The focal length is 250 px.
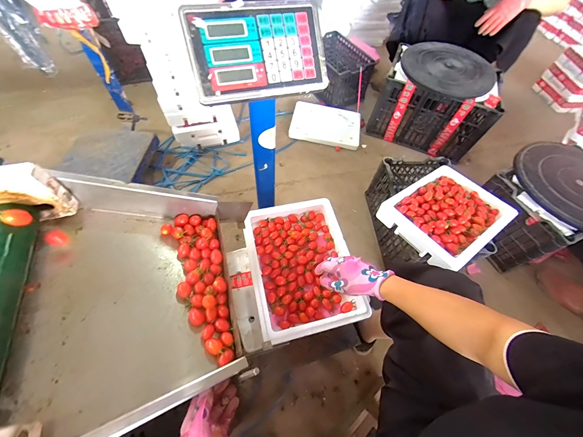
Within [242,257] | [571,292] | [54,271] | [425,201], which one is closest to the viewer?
[54,271]

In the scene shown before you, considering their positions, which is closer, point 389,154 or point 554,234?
point 554,234

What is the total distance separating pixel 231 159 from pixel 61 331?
0.882 metres

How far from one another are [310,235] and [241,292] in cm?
24.4

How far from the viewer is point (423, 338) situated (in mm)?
475

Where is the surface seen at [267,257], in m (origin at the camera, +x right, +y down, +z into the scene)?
(-0.064, 0.106, 0.673)

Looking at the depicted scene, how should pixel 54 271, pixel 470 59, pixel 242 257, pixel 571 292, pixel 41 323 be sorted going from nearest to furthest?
pixel 41 323 → pixel 54 271 → pixel 242 257 → pixel 571 292 → pixel 470 59

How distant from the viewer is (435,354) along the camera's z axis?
0.458 metres

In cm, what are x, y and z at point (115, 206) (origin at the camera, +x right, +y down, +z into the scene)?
(-35.6, -2.3, 50.6)

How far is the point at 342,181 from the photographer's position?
1145mm

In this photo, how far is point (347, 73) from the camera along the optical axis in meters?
1.191

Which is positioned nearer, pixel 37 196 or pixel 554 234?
pixel 37 196

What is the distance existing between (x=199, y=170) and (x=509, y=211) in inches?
44.71

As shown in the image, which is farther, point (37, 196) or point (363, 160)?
point (363, 160)

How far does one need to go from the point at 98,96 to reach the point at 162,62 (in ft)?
1.954

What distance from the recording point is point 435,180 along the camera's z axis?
84.4 cm

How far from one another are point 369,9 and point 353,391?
1898 millimetres

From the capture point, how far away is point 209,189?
1053mm

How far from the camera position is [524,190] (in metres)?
0.829

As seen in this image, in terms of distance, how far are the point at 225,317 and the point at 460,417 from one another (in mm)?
371

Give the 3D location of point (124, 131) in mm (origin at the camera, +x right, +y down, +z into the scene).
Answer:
(-718, -374, 1078)

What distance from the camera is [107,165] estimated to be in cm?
95.6

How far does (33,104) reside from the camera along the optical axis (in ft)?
3.776
